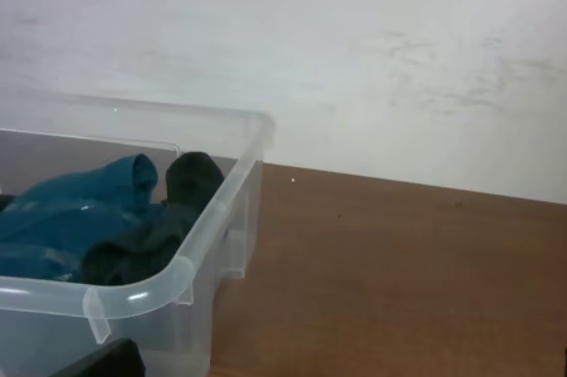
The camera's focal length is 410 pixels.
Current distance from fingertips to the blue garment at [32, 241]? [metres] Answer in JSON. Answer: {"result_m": 0.308}
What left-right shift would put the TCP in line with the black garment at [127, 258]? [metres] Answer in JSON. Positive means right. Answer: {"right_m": -0.126}
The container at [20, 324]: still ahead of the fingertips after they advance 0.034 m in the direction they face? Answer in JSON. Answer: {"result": true}
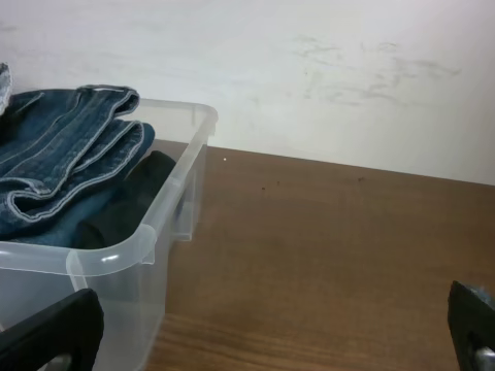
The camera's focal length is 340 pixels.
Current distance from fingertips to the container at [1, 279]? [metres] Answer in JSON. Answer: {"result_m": 0.168}
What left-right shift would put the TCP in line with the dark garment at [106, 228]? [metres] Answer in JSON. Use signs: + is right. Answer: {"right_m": -0.116}
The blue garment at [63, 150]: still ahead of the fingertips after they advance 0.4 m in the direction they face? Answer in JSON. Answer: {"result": false}
